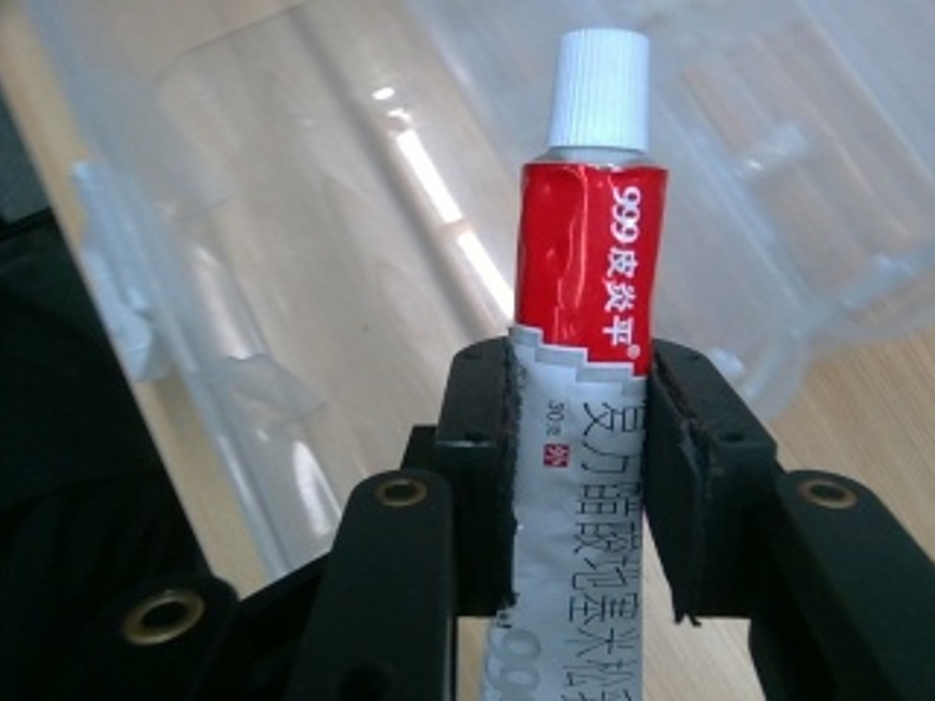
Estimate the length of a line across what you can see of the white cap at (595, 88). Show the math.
Actual size ≈ 1.4 cm
Edge pixels: (555, 86), (645, 92)
Size in the image = √((645 − 555)² + (92 − 86)²) = 90 px
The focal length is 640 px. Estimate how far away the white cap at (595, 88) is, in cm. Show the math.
Depth = focal length × actual size / size in the image = 640 × 1.4 / 90 = 10.0 cm
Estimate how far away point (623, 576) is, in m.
0.101
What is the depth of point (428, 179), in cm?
33.3
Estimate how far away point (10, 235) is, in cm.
38.7
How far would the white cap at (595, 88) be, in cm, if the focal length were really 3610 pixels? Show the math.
Depth = focal length × actual size / size in the image = 3610 × 1.4 / 90 = 56.2 cm
